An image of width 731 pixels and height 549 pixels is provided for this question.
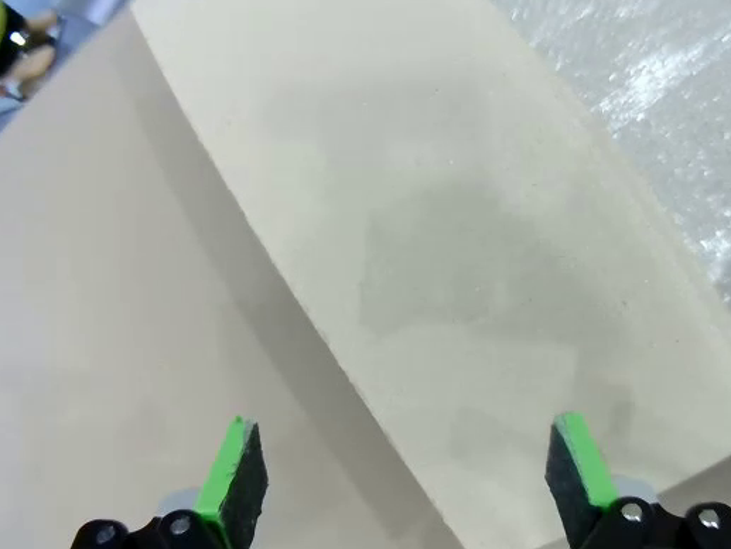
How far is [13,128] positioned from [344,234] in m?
0.310

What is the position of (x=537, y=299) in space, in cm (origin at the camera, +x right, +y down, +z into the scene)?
(5.5, 0.8, 15.7)

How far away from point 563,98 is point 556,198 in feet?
0.104

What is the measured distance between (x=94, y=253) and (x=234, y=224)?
0.100 m

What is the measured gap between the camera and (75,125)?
30.5 centimetres

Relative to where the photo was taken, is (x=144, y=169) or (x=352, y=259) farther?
(x=144, y=169)

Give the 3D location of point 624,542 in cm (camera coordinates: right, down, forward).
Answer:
(4.9, 5.1, 8.0)

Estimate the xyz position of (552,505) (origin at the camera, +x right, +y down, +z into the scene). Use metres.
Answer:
(0.066, 0.082, 0.161)

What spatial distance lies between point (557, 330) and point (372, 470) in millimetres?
136

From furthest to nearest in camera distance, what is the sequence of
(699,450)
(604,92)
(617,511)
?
(604,92), (699,450), (617,511)

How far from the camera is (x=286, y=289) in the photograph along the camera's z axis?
0.868 feet

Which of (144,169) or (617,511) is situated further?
(144,169)

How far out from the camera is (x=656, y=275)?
137 mm

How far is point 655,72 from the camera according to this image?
0.746ft

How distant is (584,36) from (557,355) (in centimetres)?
18.1

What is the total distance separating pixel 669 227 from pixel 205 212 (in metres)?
0.232

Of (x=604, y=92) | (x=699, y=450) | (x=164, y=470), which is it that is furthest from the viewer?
(x=164, y=470)

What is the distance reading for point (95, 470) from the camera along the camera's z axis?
0.275m

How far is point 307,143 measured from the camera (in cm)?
19.4

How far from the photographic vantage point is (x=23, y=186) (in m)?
0.310

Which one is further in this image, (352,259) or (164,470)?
(164,470)

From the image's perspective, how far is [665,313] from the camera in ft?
0.447

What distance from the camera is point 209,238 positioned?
27.6 centimetres
